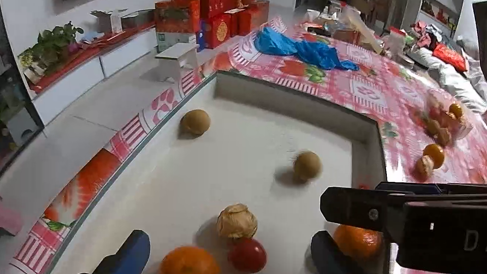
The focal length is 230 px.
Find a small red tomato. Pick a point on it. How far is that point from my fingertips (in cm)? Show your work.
Where the fingertips would meet: at (229, 229), depth ~ 13.1 cm
Small red tomato: at (247, 255), depth ~ 13.9 cm
Forward = object depth - fingertip depth = 13.9 - 13.1 = 0.8 cm
Right of the fingertips ~ 1.1 cm
Down from the fingertips ~ 2.0 cm
Straight-line distance = sqrt(forward**2 + right**2 + down**2) = sqrt(0.8**2 + 1.1**2 + 2.0**2) = 2.4 cm
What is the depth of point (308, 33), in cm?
55.3
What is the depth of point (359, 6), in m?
3.149
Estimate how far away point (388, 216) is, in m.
0.076
